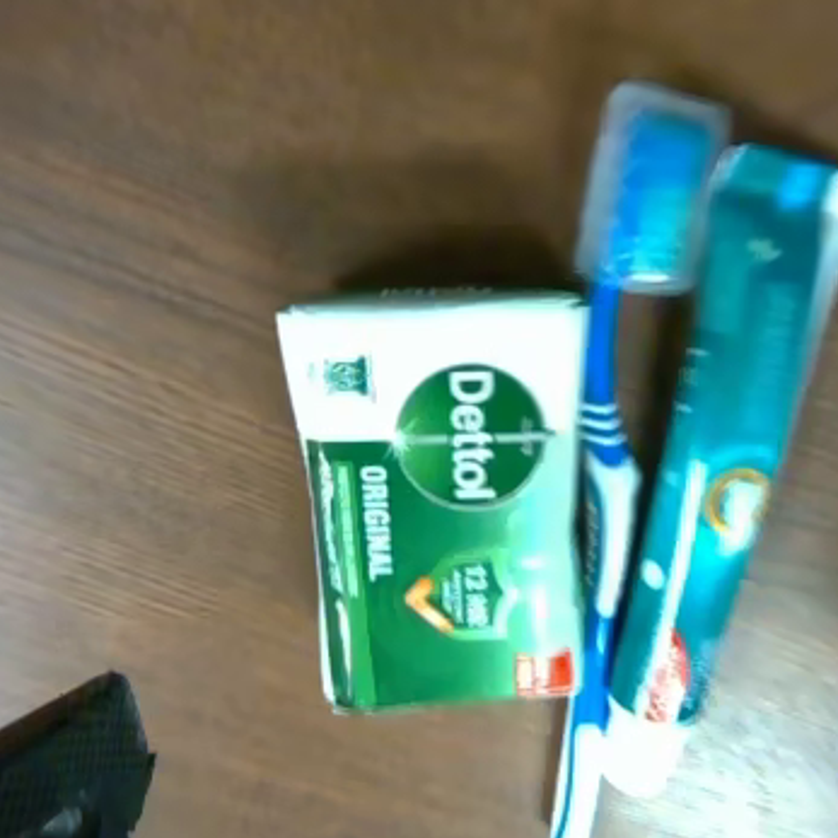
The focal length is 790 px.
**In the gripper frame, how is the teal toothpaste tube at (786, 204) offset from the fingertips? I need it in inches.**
Right: 2.0 in, then up: 1.8 in, then forward: 3.3 in

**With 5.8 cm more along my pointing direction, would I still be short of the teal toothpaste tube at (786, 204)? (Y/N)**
Y

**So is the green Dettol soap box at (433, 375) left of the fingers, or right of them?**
Left

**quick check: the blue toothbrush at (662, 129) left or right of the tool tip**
Right

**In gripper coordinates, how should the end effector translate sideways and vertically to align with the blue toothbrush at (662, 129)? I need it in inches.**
Right: 1.0 in, then up: 2.3 in

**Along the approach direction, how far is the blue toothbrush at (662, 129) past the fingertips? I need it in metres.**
Approx. 0.083 m

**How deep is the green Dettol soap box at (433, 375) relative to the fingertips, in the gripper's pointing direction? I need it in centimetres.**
Approx. 6.5 cm

